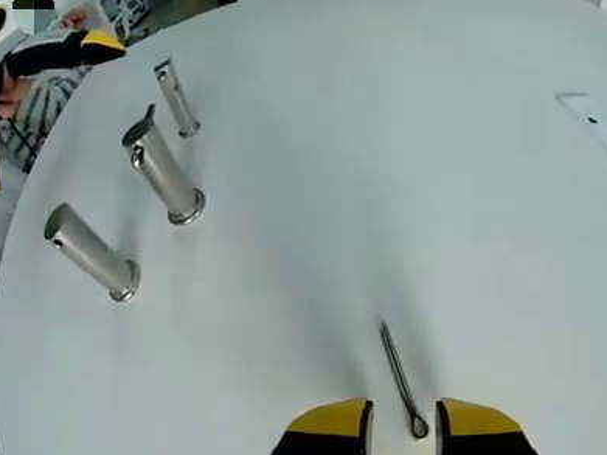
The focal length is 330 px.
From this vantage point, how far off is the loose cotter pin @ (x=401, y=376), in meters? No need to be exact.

Around 0.12 meters.

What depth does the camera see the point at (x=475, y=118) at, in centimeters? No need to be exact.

Around 20 centimeters.

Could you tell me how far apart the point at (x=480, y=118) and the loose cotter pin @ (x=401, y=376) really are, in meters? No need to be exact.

Around 0.18 meters.

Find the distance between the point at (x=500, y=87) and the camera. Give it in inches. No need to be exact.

Around 9 inches.

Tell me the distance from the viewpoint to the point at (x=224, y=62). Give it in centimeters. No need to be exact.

Around 31 centimeters.

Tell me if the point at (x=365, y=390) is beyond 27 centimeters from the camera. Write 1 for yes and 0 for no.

0

